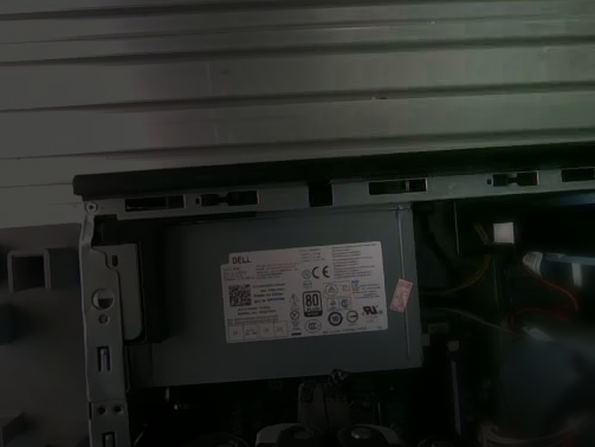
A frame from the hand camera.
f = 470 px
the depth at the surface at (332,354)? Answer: 22.5 cm
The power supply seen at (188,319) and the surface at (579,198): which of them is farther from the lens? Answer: the surface at (579,198)
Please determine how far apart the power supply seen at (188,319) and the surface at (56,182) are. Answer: 22.6 cm
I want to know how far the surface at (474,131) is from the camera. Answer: 38.5 cm
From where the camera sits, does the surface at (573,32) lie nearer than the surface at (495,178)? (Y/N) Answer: N
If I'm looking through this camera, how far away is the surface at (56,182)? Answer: 37.7 cm
